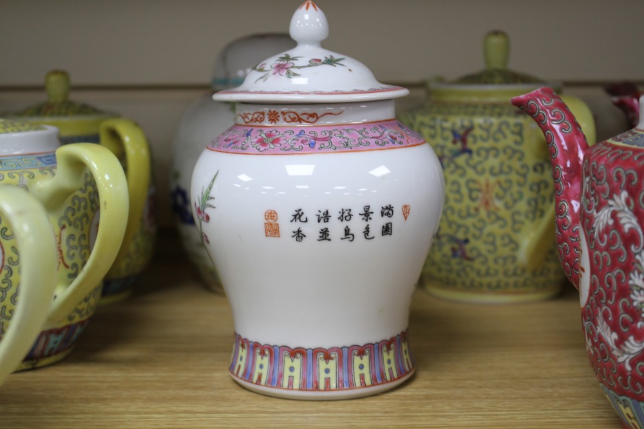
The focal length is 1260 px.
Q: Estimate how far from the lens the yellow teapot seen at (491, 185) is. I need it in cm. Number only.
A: 79.2
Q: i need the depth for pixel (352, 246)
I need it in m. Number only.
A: 0.644
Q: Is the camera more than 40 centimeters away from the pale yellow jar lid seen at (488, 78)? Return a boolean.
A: True
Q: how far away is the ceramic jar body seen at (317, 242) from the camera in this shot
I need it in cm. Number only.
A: 64.2
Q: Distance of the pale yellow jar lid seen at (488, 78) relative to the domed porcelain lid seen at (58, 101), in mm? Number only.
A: 277
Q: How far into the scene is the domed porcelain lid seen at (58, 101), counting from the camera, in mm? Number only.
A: 815
